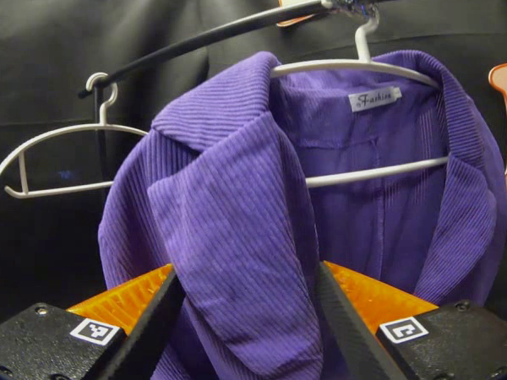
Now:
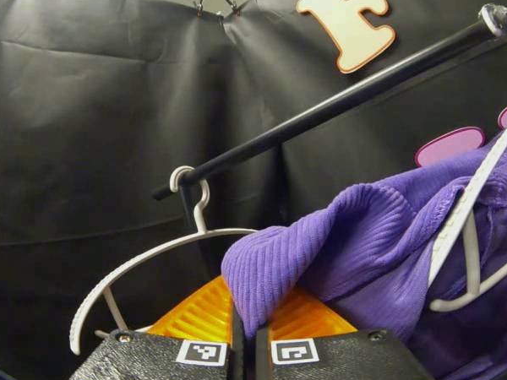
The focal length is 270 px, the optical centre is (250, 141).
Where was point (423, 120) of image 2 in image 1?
hidden
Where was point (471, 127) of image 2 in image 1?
hidden
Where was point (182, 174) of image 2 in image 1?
[98, 78]
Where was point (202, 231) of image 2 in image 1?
[101, 124]
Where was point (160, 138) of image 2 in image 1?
[102, 53]
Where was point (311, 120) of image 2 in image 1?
[175, 48]
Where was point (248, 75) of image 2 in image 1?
[197, 12]
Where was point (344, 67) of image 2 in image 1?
hidden
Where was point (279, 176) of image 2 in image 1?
hidden
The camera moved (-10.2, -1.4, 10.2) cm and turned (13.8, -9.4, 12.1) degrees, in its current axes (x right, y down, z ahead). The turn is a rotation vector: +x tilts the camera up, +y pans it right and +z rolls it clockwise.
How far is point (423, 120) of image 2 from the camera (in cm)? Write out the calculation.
Match in image 1: hidden, so can't triangulate
Depth ≈ 46.5 cm
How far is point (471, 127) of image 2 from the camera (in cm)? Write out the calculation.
Match in image 1: hidden, so can't triangulate
Depth ≈ 38.9 cm
